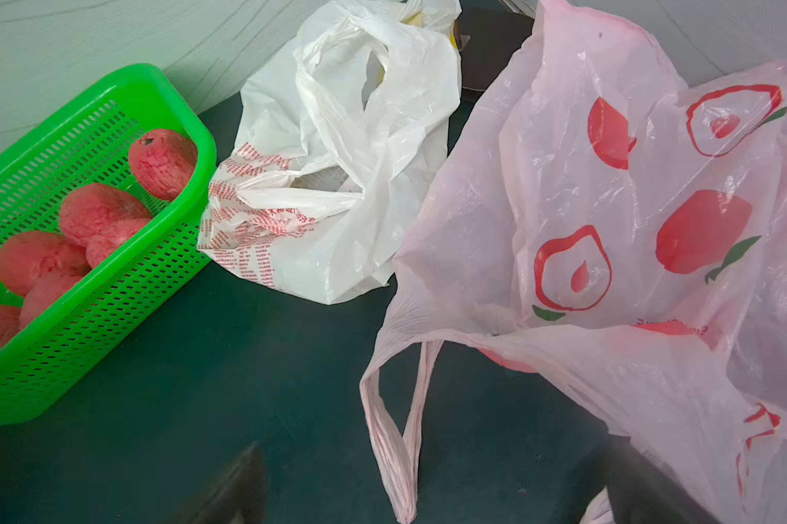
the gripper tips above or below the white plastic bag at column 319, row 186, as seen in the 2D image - Below.
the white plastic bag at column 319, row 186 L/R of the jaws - Left.
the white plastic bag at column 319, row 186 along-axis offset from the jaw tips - 25.6 centimetres.
